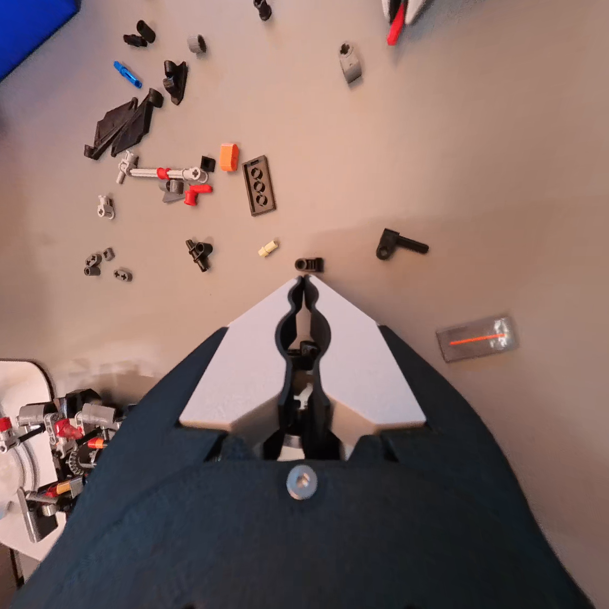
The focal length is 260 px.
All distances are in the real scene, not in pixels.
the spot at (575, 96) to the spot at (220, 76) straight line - 0.182 meters.
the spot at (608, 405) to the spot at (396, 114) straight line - 0.168 meters.
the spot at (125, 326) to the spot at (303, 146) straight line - 0.192 meters.
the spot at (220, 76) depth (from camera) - 0.158 meters.
